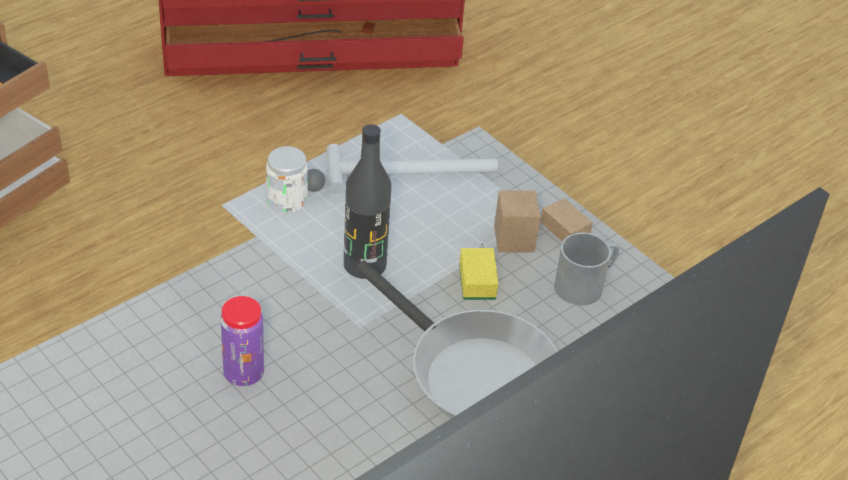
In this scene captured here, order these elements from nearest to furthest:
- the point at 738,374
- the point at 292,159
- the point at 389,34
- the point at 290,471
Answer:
the point at 290,471, the point at 738,374, the point at 292,159, the point at 389,34

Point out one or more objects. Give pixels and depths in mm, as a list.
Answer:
- jar (287,179): 2456 mm
- hammer (403,166): 2596 mm

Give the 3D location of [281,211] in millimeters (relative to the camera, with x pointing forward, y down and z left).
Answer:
(2509, -51, 257)

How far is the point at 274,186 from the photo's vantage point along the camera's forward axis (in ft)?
8.12

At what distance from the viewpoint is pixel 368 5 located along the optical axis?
13.056 feet

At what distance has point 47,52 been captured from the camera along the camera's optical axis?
161.93 inches

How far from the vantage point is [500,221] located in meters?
2.44

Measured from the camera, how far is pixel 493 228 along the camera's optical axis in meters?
2.52

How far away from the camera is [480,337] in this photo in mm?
2319

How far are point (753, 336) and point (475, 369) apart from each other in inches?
17.80

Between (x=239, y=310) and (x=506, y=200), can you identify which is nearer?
(x=239, y=310)

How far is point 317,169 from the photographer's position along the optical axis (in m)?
2.55

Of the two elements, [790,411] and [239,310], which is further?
[790,411]

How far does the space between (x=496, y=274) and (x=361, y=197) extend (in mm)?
279

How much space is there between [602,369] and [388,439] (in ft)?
1.33

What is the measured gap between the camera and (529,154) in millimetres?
3914

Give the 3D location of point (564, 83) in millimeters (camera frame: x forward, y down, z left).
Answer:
(4164, -469, -421)

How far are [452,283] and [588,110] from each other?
1777 millimetres
